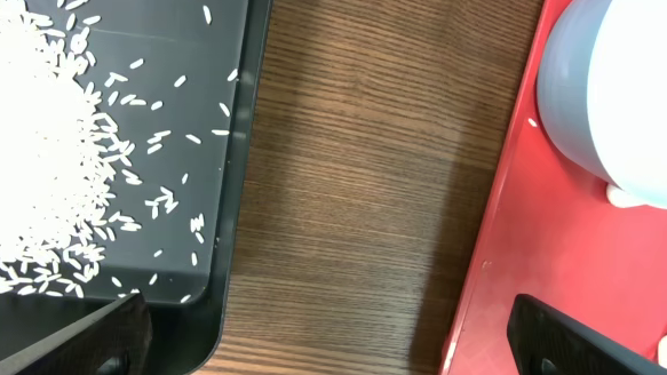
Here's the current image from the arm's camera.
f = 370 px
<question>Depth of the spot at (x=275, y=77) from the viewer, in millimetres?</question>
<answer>167 mm</answer>
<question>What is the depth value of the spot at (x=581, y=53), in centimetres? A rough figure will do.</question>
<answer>15 cm</answer>
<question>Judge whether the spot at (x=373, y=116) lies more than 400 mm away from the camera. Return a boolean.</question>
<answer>False</answer>
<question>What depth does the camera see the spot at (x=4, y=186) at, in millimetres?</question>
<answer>156 mm</answer>
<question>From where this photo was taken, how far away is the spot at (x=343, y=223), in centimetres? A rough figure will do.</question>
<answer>19 cm</answer>
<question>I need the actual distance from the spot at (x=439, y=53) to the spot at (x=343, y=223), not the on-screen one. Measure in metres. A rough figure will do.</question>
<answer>0.10 m</answer>
